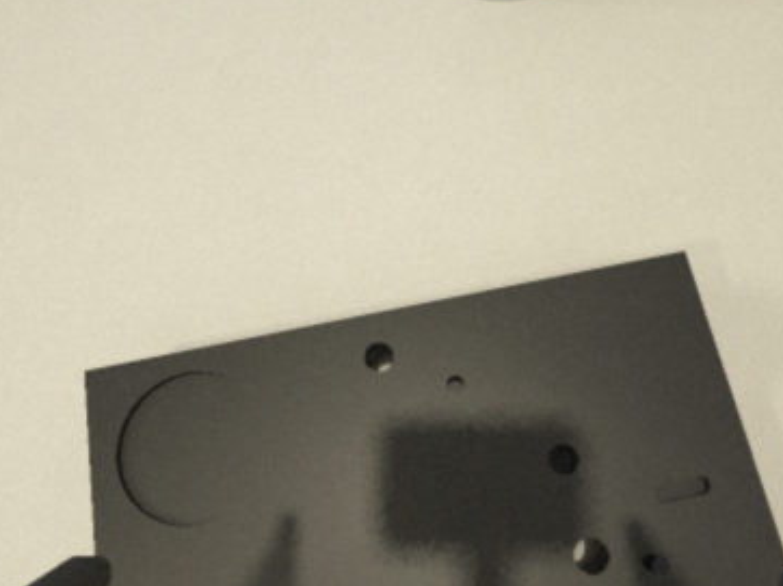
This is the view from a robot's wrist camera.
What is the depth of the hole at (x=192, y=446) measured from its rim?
0.4 cm.

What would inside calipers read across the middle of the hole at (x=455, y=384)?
0.6 cm.

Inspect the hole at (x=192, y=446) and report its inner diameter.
5.2 cm.

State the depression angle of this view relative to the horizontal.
71°.

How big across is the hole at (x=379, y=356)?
1.0 cm.

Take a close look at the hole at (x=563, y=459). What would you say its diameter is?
1.0 cm.

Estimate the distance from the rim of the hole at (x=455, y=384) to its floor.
1.1 cm.

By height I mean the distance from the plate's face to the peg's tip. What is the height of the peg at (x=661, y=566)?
1.0 cm.

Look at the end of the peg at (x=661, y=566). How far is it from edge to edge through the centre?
0.5 cm.

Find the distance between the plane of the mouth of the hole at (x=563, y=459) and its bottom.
1.4 cm.

